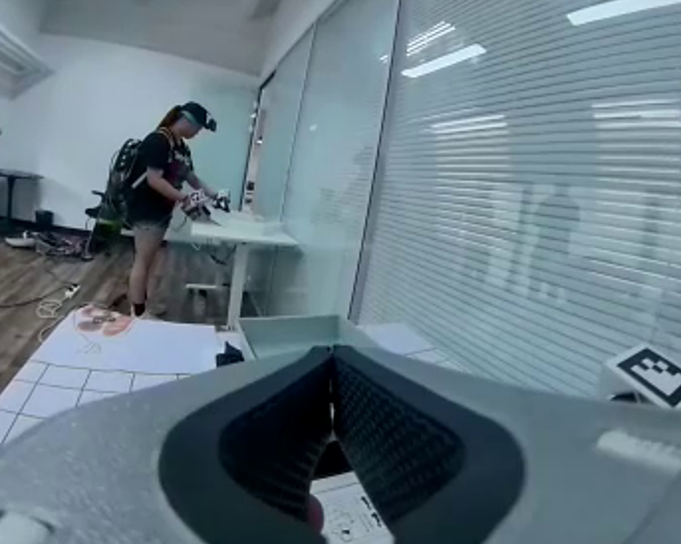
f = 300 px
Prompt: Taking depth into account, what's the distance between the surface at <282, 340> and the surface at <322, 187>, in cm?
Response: About 126.0 centimeters apart.

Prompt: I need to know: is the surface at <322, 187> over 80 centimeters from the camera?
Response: Yes

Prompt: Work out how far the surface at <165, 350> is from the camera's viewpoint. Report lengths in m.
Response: It's about 0.516 meters away.

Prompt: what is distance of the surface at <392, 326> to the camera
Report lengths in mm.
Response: 819 millimeters.

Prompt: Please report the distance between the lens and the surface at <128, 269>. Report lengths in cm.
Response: The surface at <128, 269> sits about 299.8 centimeters away.

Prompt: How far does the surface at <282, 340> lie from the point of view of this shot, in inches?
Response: 16.1 inches.

